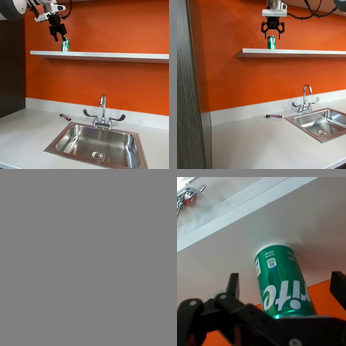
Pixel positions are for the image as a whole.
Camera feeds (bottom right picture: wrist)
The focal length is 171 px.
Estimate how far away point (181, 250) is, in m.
0.21
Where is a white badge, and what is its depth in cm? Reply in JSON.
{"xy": [271, 262], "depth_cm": 19.9}
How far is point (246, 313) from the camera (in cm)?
9.0
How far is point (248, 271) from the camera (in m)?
0.26
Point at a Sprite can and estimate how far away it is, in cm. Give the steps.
Location: (284, 280)
Edge pixels: (259, 292), (303, 276)
Apparent size = √((303 - 259)² + (292 - 276)²) = 47 px
Real size ≈ 5.2 cm
Depth = focal length · real size / apparent size = 171 · 5.2 / 47 = 18.9 cm
